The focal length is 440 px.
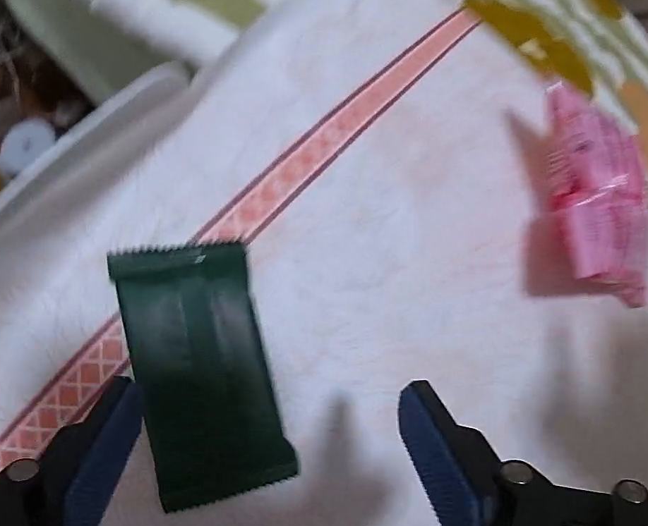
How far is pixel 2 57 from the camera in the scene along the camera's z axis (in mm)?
646

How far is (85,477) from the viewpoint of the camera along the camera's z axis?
0.225 ft

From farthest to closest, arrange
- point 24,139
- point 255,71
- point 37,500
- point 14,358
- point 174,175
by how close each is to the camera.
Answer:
1. point 24,139
2. point 255,71
3. point 174,175
4. point 14,358
5. point 37,500

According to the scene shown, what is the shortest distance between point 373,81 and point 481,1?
20.81 inches

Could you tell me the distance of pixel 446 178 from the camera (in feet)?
0.673

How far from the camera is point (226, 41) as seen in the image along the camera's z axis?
13.90 inches

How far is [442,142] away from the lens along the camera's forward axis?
0.692 ft

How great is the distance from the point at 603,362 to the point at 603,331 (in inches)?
0.73

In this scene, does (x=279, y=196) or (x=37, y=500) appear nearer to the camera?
(x=37, y=500)

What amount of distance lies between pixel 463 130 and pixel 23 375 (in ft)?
0.765

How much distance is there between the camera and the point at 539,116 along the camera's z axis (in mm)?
249

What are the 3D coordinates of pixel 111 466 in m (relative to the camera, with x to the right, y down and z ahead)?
(-0.046, 0.046, 0.081)

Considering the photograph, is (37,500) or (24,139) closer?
(37,500)

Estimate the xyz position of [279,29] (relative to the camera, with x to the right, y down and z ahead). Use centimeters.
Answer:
(-2.0, -11.8, 19.6)

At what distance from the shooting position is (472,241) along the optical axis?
201mm

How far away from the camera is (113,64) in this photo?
46.1cm

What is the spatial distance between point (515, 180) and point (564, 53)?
23.42 inches
